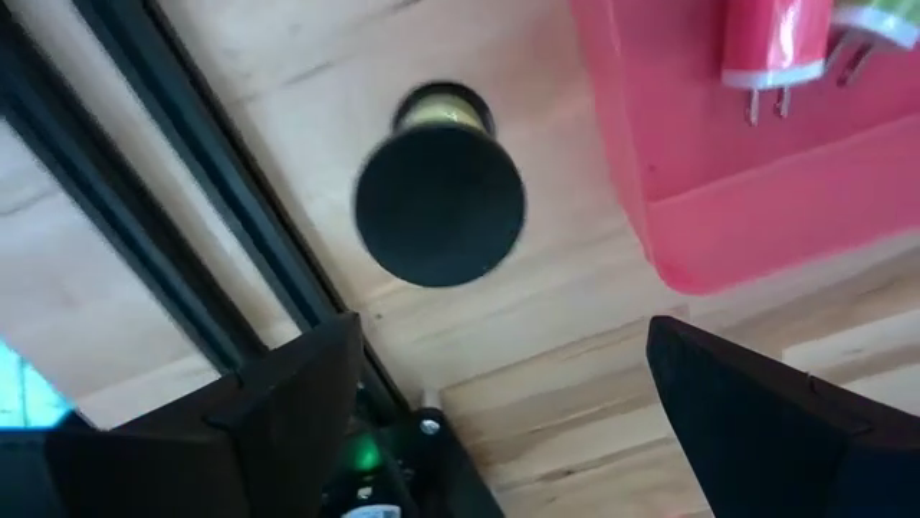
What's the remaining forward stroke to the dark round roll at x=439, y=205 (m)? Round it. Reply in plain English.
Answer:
Depth-wise, along the approach, the dark round roll at x=439, y=205 lies in front of the fingers by 0.02 m.
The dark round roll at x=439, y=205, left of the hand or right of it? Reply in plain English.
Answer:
The dark round roll at x=439, y=205 lies to the gripper's left.
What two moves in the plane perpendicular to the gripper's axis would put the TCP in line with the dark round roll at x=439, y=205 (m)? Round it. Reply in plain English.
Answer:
To line the gripper up with the dark round roll at x=439, y=205 in its own frame, it should move 0.02 m to the left and 0.03 m up.
